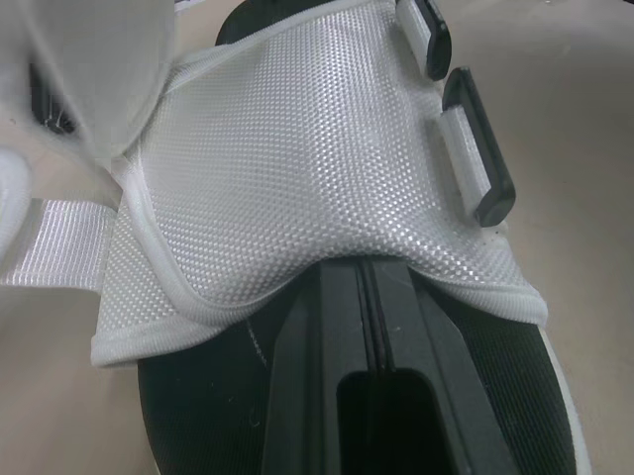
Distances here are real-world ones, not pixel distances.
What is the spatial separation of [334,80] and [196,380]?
8.3 cm

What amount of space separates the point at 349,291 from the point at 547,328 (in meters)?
0.06

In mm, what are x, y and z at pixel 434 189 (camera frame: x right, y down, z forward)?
(26, -11, 85)

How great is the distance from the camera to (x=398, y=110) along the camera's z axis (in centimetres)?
9.8

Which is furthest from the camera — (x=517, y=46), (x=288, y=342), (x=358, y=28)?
(x=517, y=46)

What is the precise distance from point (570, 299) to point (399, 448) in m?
0.07

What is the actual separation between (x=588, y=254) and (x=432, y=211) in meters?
0.06

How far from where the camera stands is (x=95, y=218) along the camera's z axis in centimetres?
11.7

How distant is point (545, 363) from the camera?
8.5cm

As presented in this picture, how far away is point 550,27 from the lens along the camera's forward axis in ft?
0.68

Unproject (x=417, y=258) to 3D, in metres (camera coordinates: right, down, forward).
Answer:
(0.019, 0.004, 0.074)

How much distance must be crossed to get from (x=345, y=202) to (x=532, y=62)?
16.4 centimetres

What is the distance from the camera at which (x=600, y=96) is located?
15.3 cm

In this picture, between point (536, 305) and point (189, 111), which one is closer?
point (536, 305)

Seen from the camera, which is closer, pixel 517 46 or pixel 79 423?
pixel 79 423

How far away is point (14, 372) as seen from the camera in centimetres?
13.7

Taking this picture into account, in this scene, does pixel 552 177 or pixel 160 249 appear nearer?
pixel 160 249

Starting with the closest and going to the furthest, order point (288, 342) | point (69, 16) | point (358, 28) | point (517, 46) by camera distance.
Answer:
point (288, 342) → point (69, 16) → point (358, 28) → point (517, 46)

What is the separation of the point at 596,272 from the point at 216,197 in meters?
0.10

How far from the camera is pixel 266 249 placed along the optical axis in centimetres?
8.0

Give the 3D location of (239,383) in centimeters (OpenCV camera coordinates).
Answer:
(-1.8, 3.3, 8.7)

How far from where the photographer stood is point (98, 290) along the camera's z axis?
0.12 m

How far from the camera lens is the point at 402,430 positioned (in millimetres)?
57
